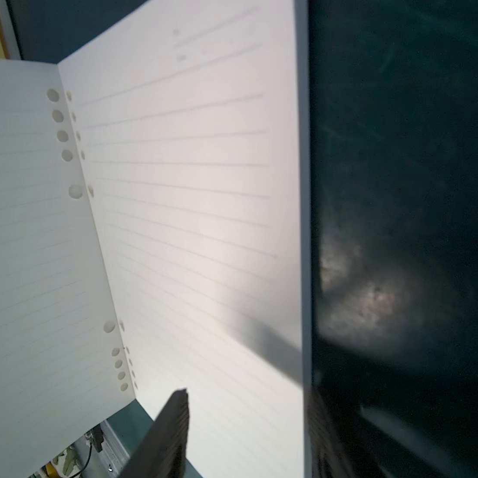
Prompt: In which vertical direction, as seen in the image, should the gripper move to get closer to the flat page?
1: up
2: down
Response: 1

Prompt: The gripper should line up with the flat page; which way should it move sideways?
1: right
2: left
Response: 2

